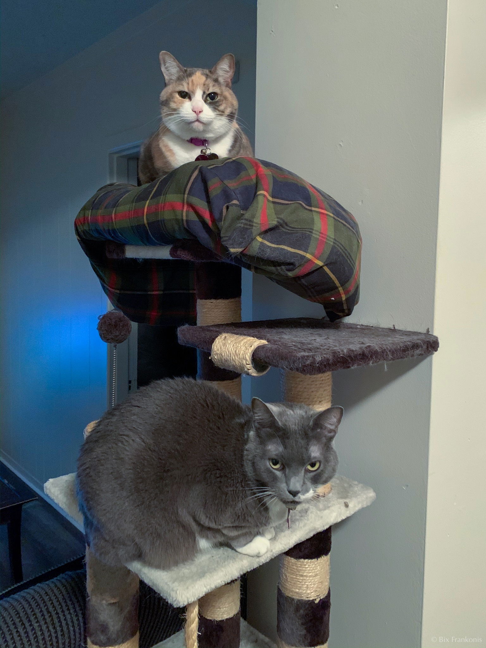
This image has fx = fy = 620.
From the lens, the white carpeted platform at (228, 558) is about 831 mm away.
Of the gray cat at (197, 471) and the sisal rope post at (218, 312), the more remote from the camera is the sisal rope post.
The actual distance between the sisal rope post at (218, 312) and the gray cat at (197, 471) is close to 384 mm.
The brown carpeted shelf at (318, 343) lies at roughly 860 mm from the camera.
